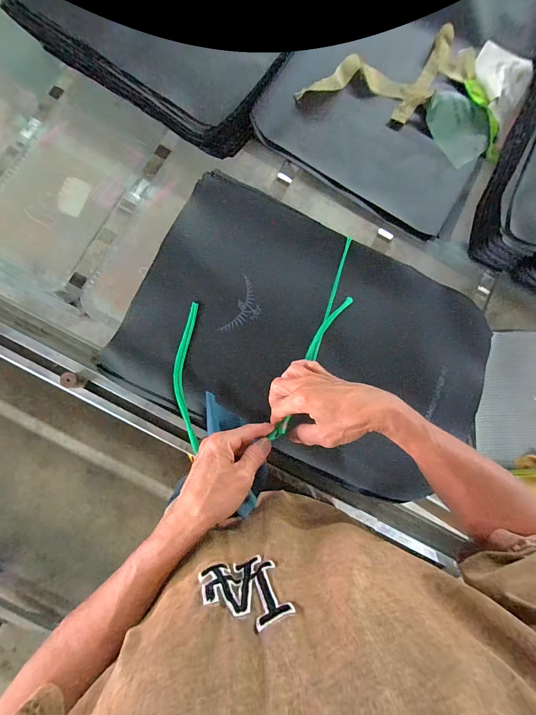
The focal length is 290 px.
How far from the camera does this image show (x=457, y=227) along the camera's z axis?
1.902ft

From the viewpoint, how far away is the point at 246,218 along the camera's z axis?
0.43 meters

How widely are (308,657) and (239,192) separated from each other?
49.2 cm

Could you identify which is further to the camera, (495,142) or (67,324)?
(67,324)

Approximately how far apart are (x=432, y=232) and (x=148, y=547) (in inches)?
25.97

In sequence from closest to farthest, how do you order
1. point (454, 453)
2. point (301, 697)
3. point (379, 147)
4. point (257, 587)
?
point (301, 697), point (257, 587), point (454, 453), point (379, 147)

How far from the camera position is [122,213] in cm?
51.9

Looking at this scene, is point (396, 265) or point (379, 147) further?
point (379, 147)

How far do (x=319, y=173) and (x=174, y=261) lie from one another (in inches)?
14.27

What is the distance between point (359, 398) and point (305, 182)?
1.527 feet

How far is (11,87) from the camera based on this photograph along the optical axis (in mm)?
520

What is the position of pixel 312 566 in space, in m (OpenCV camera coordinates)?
(0.037, 0.172, 0.242)

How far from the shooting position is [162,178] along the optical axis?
53.2 centimetres

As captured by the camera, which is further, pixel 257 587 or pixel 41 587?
pixel 41 587

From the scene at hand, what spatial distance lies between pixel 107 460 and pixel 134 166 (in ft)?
3.35

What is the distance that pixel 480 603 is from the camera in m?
0.20

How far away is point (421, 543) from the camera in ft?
1.54

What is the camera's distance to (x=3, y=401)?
43.43 inches

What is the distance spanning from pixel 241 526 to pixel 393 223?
580mm

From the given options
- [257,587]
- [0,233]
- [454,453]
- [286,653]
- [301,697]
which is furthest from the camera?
[0,233]

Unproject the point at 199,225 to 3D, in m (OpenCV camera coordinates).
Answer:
(-0.097, -0.188, 0.417)

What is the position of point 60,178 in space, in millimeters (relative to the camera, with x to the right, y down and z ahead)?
(-360, -310, 509)

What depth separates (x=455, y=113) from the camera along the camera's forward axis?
0.59 meters
